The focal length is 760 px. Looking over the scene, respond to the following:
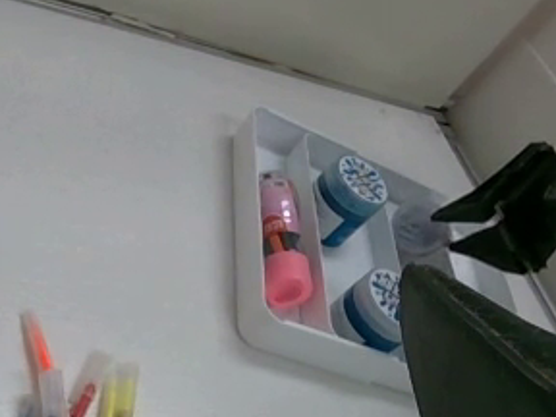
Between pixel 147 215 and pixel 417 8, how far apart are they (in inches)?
20.19

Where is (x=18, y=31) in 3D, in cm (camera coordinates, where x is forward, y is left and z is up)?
(69.8, 24.7, 16.8)

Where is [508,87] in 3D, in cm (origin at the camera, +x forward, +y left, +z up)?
(109.8, -32.7, 17.2)

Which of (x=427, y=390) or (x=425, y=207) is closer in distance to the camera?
(x=427, y=390)

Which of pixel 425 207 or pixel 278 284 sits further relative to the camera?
pixel 425 207

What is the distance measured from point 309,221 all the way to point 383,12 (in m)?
0.379

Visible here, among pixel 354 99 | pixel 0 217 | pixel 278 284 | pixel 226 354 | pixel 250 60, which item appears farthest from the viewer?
pixel 354 99

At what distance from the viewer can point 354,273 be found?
0.751 metres

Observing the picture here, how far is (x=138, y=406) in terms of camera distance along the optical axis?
0.521m

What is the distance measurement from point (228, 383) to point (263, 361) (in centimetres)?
4.4

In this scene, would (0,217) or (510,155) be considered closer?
(0,217)

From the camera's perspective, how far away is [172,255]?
631 millimetres

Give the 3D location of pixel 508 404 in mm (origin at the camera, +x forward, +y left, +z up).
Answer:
(96, -28, -24)

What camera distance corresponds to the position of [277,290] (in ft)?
2.093

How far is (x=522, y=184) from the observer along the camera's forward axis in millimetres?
696

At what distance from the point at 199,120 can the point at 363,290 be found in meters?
0.259

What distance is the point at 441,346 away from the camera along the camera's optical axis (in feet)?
0.408

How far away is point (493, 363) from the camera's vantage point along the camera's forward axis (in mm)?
100

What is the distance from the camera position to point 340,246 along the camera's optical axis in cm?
76.6

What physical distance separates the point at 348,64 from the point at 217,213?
0.404 metres

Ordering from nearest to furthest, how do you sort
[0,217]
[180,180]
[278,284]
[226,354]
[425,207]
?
[0,217], [226,354], [278,284], [180,180], [425,207]

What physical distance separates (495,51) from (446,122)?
12.3 centimetres

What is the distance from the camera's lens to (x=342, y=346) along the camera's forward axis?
2.031 feet
